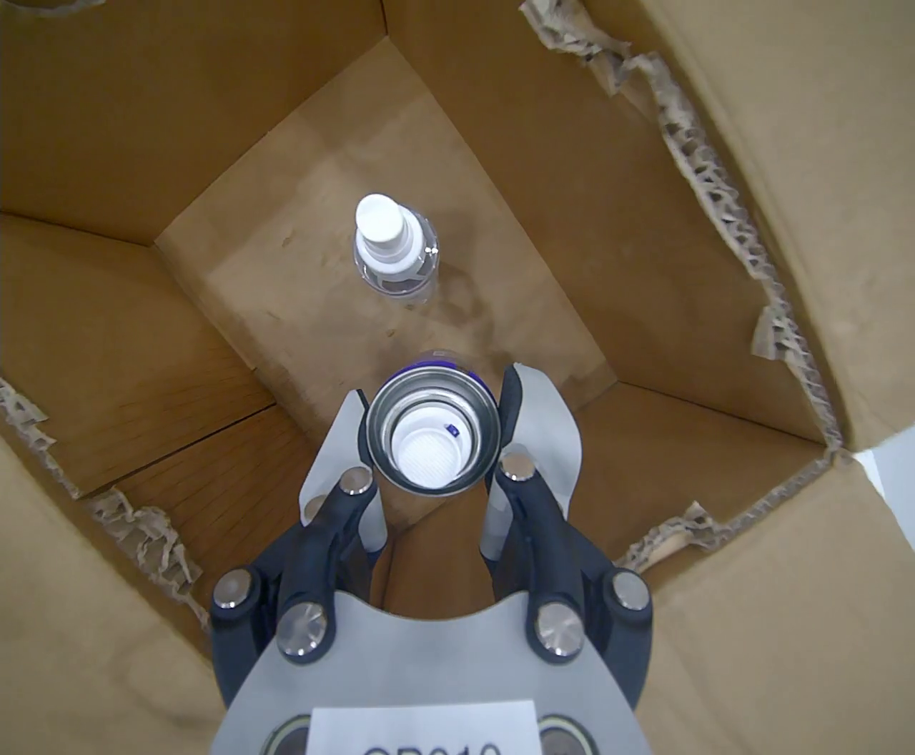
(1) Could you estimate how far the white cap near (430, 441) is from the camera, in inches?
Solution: 3.8in.
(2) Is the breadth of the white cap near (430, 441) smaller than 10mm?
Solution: no
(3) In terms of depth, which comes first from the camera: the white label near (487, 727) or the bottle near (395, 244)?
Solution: the white label
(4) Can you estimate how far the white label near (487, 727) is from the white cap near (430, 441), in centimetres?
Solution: Around 6.0cm, point to point.
